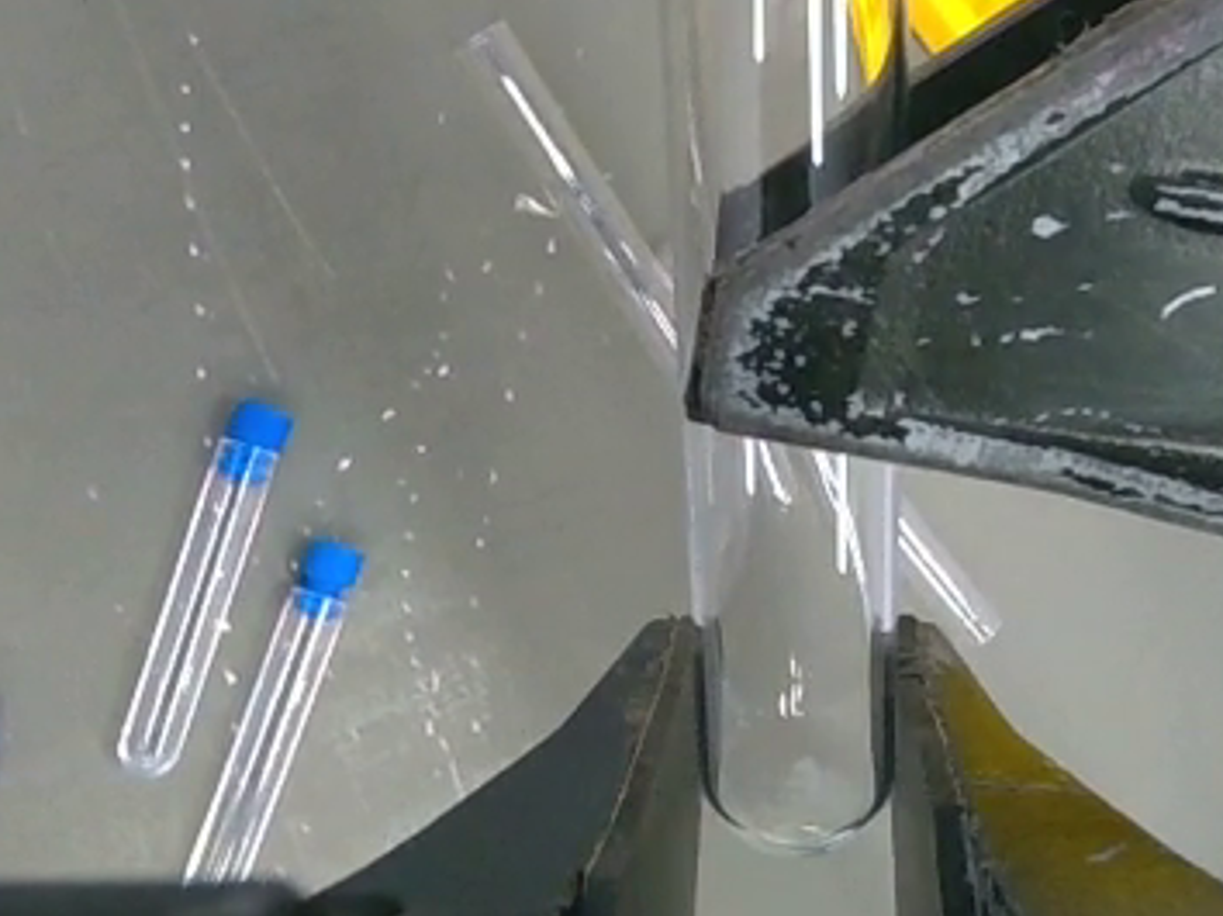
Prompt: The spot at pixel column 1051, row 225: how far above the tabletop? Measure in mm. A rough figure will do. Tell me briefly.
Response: Its height is 257 millimeters.

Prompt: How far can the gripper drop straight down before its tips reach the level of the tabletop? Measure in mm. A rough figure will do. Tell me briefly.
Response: I'd estimate 203 millimeters.

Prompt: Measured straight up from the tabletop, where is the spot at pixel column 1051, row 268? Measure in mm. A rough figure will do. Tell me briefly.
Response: It's 256 millimeters up.

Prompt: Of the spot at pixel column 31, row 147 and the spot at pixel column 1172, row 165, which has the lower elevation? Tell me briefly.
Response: It's the spot at pixel column 31, row 147.

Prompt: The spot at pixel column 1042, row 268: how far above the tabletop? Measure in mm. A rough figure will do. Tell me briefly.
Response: It's 256 millimeters up.

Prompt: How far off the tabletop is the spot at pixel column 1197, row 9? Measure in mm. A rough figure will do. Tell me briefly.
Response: Its height is 268 millimeters.

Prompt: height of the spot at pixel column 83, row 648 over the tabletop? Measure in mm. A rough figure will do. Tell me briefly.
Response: It's 0 millimeters up.

